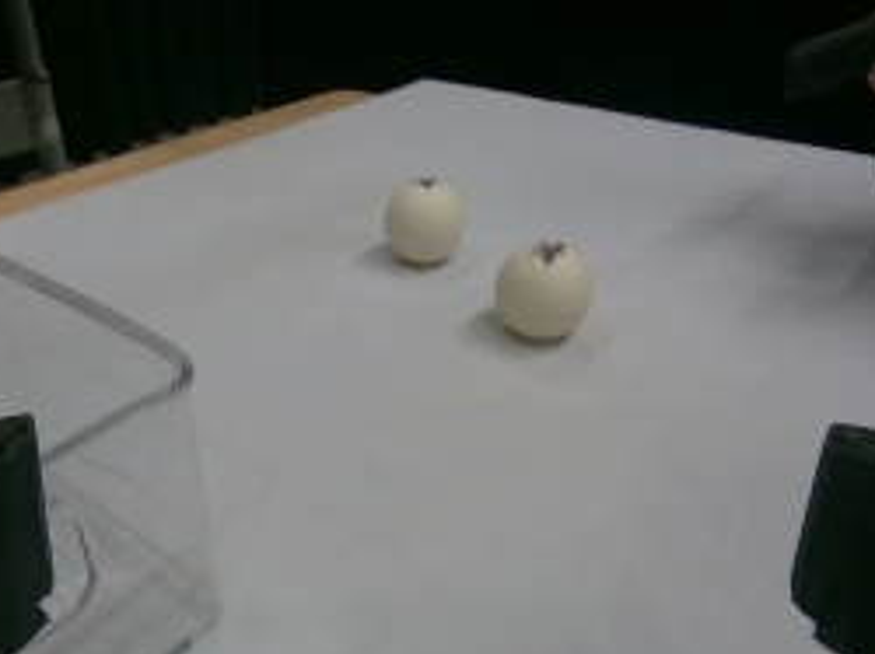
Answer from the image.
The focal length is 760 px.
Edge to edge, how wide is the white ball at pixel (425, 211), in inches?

1.5

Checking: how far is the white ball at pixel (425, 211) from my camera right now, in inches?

14.2

